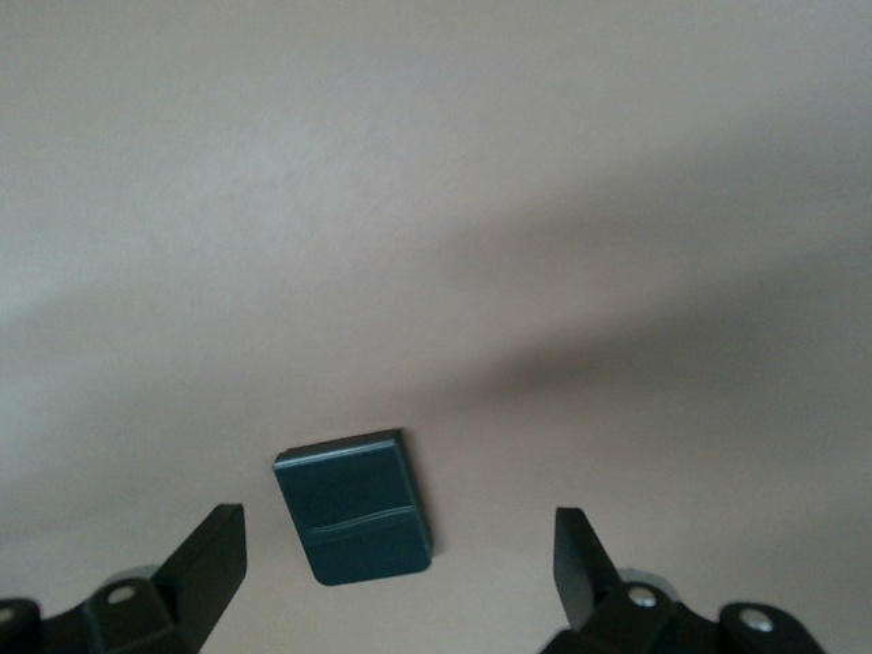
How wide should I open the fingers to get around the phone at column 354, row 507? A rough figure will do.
Something like 8 centimeters.
